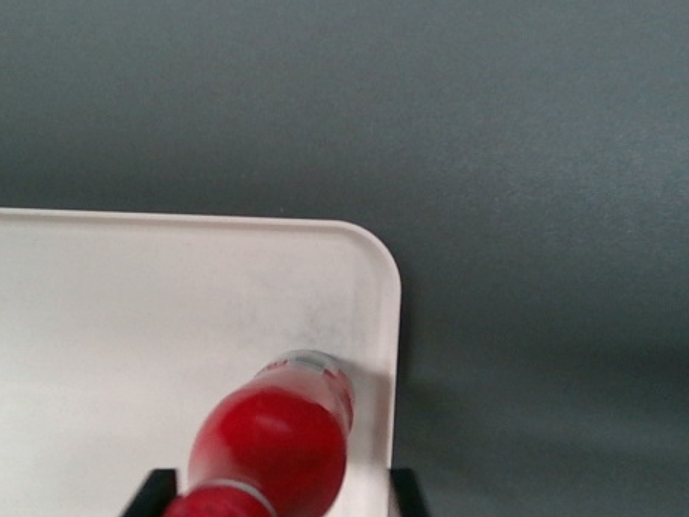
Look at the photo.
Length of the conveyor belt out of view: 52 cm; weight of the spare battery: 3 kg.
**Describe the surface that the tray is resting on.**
The tray is resting on a plain, dark gray surface.

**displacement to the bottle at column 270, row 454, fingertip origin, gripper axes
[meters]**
0.002 meters left, 0.006 meters up and 0.013 meters forward to get there.

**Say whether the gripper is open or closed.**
The gripper is open.

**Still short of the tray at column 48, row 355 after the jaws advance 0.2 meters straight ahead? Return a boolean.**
False

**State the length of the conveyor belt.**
The conveyor belt is 52 cm long.

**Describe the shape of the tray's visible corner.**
The tray's visible corner is rounded.

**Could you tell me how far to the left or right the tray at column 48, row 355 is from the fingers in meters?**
Just about 0.132 meters left.

